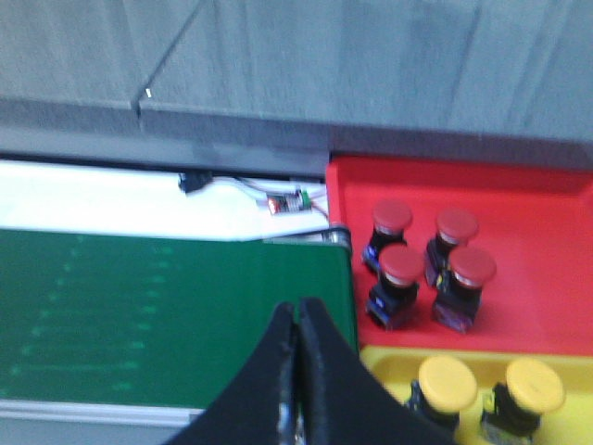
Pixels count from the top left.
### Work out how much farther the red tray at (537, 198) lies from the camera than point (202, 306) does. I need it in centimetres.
Just about 20.9 cm.

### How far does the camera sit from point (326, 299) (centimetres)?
The camera is 35.2 cm from point (326, 299).

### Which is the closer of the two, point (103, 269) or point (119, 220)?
Closer: point (103, 269)

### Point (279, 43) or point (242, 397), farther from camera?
Point (279, 43), it's more distant.

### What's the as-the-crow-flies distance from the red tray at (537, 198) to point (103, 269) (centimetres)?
approx 48.5 cm

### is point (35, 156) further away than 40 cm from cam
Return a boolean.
True

